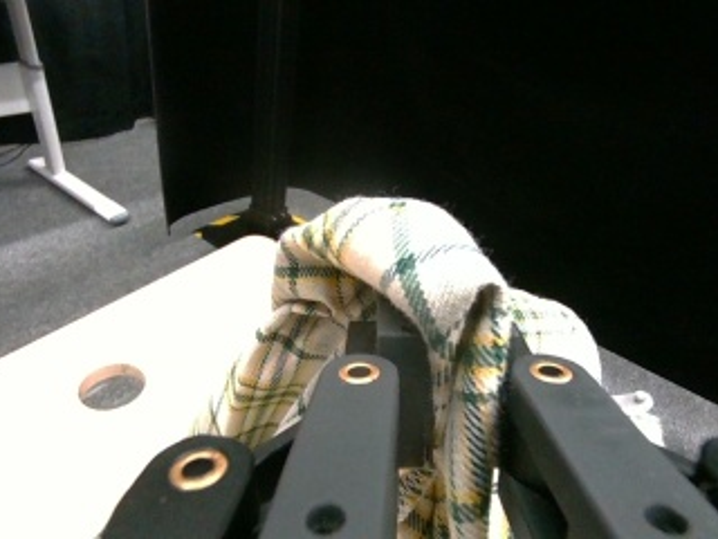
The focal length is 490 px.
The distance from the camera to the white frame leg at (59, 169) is one hundred sixty-eight centimetres.
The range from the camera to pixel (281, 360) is fourteen centimetres.
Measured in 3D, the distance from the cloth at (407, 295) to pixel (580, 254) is one hundred fifteen centimetres.
